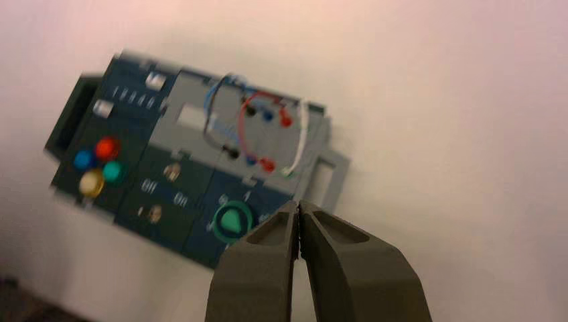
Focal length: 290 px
<question>The spot at pixel (124,309) farther than the spot at pixel (190,168) by? (in mm) Number only.</question>
<answer>66</answer>
<question>The spot at pixel (263,82) and the spot at pixel (92,19): which one is nearer to the camera?</question>
<answer>spot at pixel (263,82)</answer>
<question>the spot at pixel (349,153) further than 200 mm from cam
True or false?</question>
<answer>True</answer>
<question>What's the 3D distance the spot at pixel (349,153) to the spot at pixel (190,168)? (in mm) Number only.</question>
<answer>215</answer>
<question>Work out how far the spot at pixel (299,269) is from the camera's viewpoint. (in mm) Number only.</question>
<answer>384</answer>
<question>Length of the straight line joining the spot at pixel (124,309) and the spot at pixel (299,269)? (in mm) Number only.</question>
<answer>265</answer>
<question>how far away is the spot at pixel (412,173) from the camera in this shot
(in mm) Number only.</question>
<answer>384</answer>
<question>distance the spot at pixel (92,19) and the spot at pixel (412,173)
(in mm) Number only.</question>
<answer>629</answer>
